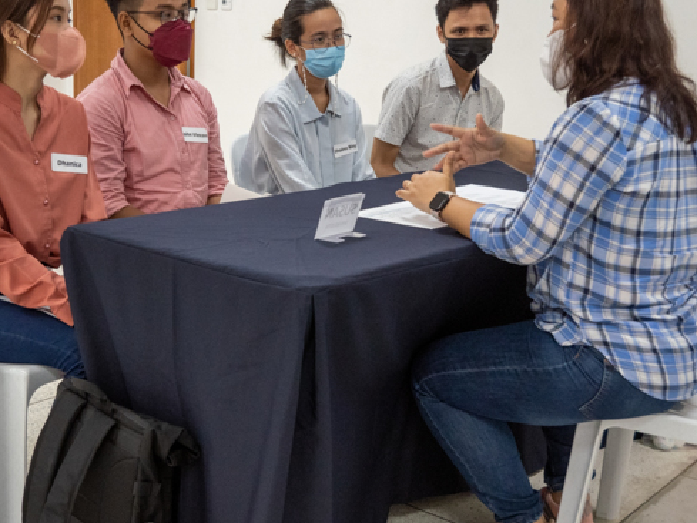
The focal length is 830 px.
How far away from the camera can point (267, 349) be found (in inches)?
50.1

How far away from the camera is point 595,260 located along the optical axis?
1.44 meters

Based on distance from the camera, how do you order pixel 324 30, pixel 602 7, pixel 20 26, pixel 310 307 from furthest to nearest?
pixel 324 30 > pixel 20 26 > pixel 602 7 > pixel 310 307

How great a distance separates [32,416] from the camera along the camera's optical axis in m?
2.37

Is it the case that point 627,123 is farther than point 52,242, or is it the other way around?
point 52,242

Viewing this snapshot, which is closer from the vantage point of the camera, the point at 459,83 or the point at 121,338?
the point at 121,338

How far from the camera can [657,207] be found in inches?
54.9

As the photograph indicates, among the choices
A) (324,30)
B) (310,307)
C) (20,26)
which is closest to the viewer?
(310,307)

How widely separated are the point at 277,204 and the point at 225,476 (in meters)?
0.66

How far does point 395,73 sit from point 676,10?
1344 millimetres

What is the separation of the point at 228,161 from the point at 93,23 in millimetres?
1332

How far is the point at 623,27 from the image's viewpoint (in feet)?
4.76

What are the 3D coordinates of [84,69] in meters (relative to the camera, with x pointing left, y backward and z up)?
(1.70, -5.27, 1.24)

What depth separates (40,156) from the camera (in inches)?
70.5

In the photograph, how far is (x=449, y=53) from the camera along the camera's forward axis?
8.82ft

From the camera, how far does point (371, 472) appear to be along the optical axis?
5.32ft

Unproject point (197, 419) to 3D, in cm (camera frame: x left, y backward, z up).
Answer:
(26, -141, -27)

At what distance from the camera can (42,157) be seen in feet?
5.89

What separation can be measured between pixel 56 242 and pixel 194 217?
1.32ft

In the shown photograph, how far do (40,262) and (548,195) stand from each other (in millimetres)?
1039

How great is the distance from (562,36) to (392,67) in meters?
2.64

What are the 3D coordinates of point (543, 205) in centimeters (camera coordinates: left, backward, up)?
(-32, -140, 9)

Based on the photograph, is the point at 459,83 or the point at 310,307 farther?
the point at 459,83
